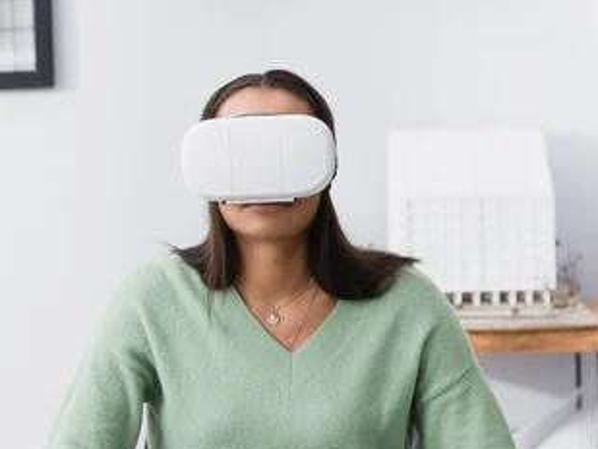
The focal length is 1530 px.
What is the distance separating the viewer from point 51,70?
10.2 ft

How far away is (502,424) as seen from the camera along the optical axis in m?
1.94

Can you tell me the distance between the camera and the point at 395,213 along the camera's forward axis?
9.50 feet

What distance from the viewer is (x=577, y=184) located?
315cm

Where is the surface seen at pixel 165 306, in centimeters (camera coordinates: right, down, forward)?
(-18, 11, 201)

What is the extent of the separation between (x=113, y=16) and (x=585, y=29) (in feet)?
3.16

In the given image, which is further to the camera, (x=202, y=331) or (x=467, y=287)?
(x=467, y=287)

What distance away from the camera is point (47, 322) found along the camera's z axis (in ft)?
10.4

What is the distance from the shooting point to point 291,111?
1.95 metres

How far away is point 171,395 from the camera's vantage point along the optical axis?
1.97m

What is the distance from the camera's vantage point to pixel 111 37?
10.2 feet

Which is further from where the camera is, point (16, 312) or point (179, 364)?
point (16, 312)

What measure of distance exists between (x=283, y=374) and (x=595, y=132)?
4.57ft

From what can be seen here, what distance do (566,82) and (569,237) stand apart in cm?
32

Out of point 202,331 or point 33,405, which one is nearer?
point 202,331

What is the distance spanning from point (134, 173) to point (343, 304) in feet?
4.00

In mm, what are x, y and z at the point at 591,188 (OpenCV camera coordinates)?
(597, -74, 3154)

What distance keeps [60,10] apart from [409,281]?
1342mm

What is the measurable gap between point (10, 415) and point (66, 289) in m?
0.29

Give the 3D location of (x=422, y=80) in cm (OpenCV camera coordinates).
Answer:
(25, -29, 313)

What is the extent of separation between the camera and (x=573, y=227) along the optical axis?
316 centimetres
